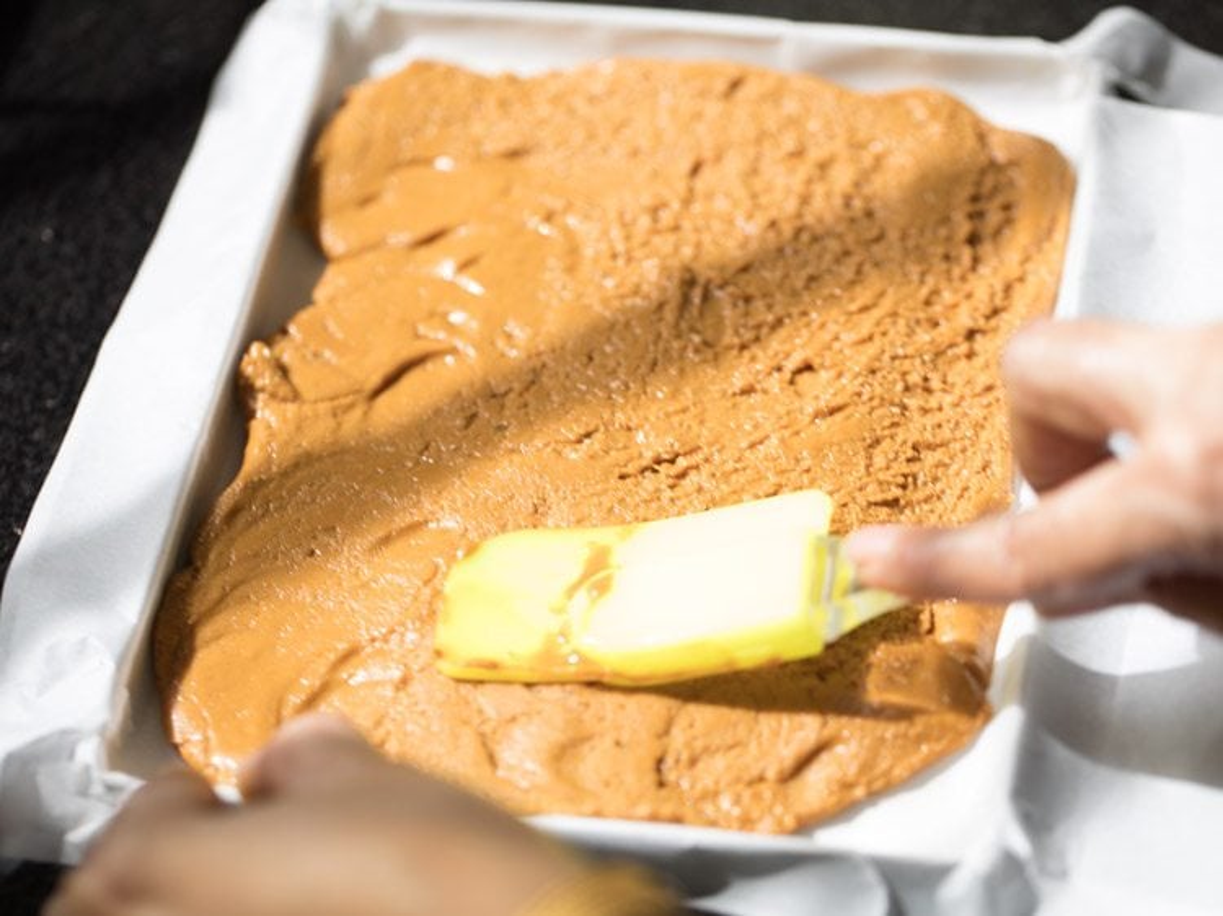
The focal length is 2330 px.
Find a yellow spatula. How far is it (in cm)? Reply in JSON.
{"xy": [654, 598], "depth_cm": 55.5}
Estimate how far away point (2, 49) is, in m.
0.79
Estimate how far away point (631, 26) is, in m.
0.71
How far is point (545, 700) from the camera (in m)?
0.56
